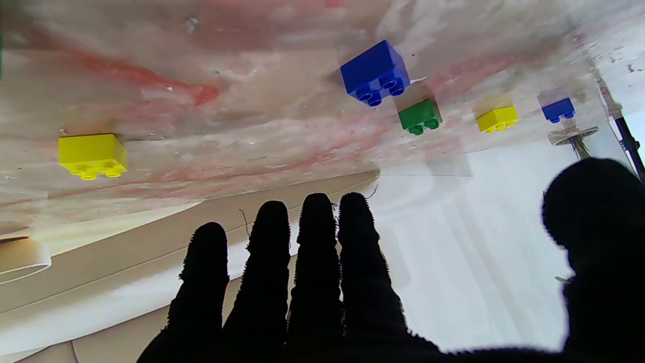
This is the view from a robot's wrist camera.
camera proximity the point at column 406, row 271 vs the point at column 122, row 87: the point at column 122, row 87
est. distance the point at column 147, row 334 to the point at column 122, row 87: 40.2 cm
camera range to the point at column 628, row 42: 23.1 cm
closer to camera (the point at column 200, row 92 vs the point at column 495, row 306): the point at column 200, row 92
